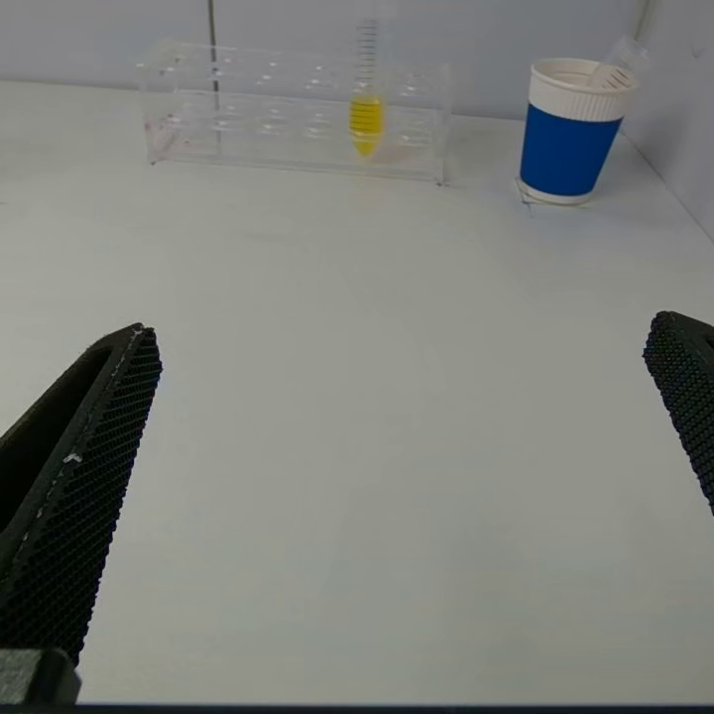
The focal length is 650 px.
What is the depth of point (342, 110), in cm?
53.6
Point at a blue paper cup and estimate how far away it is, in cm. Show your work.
Position in the image: (574, 110)
Endpoints: (570, 204), (586, 60)
Span in the image = √((586 − 570)² + (204 − 60)²) = 145 px
True span ≈ 11.0 cm
Depth = focal length × true span / span in the image = 650 × 11.0 / 145 = 49.3 cm
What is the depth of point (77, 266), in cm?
38.8
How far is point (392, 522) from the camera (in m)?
0.26
